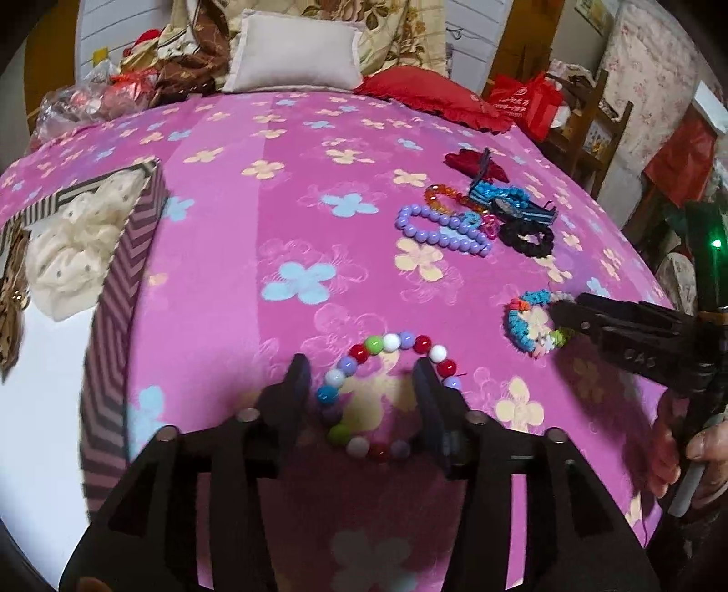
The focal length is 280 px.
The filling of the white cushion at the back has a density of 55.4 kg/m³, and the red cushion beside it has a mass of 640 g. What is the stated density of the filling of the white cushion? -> 55.4 kg/m³
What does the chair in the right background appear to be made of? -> The chair appears to be made of wood.
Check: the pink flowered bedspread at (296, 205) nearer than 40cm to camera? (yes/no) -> Yes.
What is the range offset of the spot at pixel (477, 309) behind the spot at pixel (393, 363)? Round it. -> 3cm.
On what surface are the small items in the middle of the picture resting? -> A pink bedspread with a flower pattern
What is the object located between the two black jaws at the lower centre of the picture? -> It is a ring-shaped bracelet of multicoloured beads.
